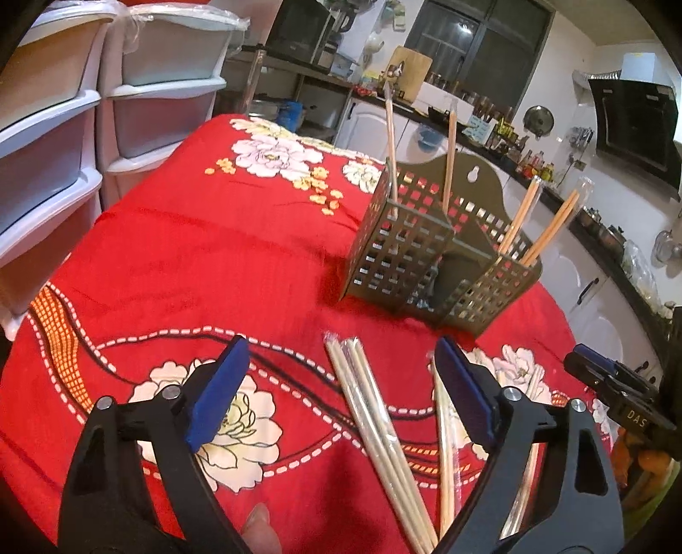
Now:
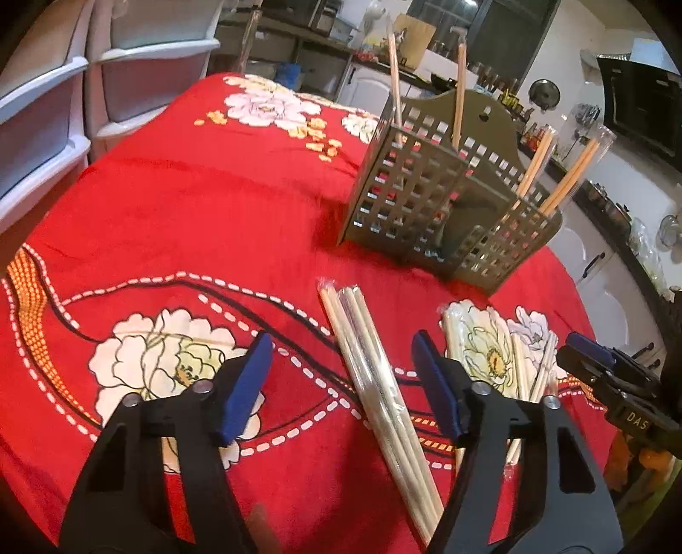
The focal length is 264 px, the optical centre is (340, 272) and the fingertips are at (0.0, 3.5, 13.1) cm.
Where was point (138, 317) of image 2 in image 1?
[172, 364]
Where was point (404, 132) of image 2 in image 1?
[399, 205]
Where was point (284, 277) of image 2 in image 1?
[294, 330]
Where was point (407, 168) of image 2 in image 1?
[401, 236]
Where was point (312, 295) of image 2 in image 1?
[319, 346]
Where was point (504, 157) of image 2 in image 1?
[491, 212]
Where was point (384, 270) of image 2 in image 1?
[380, 322]
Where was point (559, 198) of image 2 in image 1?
[541, 247]
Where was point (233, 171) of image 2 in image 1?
[244, 227]
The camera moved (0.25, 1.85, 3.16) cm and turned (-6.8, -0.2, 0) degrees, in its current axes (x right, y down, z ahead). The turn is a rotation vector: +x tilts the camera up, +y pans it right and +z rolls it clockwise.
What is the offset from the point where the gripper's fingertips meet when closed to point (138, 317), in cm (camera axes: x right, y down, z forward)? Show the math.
In image 1: (172, 364)
Lens distortion: too large to triangulate
Estimated depth ≈ 11.4 cm
Right of the camera ≈ -11.3 cm
Down from the camera ≈ 2.5 cm
Offset = (right, down, depth) − fingertips = (-11.3, 2.5, 11.4) − (0.0, 3.5, 13.1) = (-11.3, -1.0, -1.7) cm
Between the fingers? no
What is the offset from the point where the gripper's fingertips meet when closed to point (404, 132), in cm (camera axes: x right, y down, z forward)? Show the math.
In image 1: (399, 205)
Lens distortion: too large to triangulate
Estimated depth ≈ 14.6 cm
Right of the camera ≈ 4.1 cm
Down from the camera ≈ -8.8 cm
Offset = (right, down, depth) − fingertips = (4.1, -8.8, 14.6) − (0.0, 3.5, 13.1) = (4.1, -12.3, 1.5) cm
Between the fingers? no
